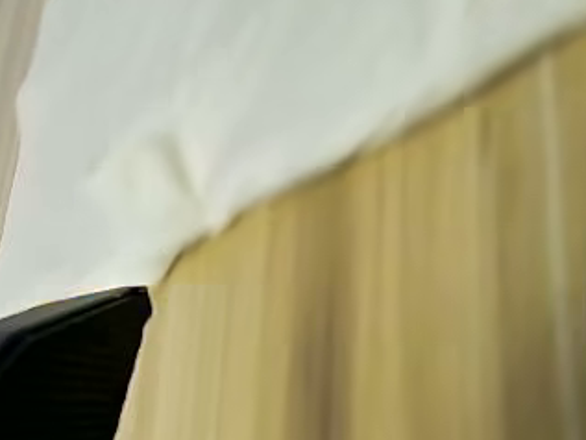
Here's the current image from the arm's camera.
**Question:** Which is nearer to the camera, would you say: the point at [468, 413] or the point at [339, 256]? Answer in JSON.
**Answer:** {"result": "point at [468, 413]"}

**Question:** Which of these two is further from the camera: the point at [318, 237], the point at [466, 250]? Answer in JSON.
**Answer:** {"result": "point at [318, 237]"}

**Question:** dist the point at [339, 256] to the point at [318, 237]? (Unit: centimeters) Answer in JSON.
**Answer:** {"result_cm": 1.2}

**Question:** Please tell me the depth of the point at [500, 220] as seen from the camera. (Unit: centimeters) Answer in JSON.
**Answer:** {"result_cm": 13.8}

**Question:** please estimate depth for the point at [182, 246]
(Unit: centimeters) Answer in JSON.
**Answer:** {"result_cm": 24.9}

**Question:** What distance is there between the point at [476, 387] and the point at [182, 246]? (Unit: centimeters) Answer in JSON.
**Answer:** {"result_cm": 15.1}

